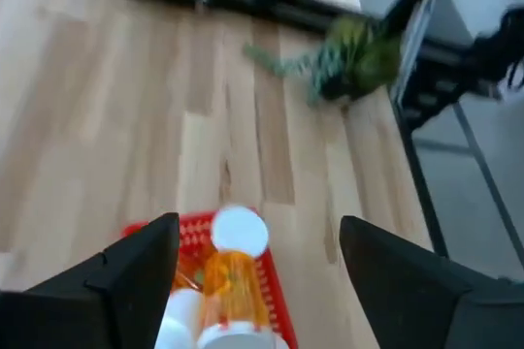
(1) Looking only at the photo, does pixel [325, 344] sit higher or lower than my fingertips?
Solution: lower
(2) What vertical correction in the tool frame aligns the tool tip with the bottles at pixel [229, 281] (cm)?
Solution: 7.4 down
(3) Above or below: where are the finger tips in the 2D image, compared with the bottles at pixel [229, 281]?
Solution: above
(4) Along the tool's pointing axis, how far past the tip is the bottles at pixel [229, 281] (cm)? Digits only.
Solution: 6.7
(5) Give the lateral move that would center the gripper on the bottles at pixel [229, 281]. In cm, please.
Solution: 1.4 left
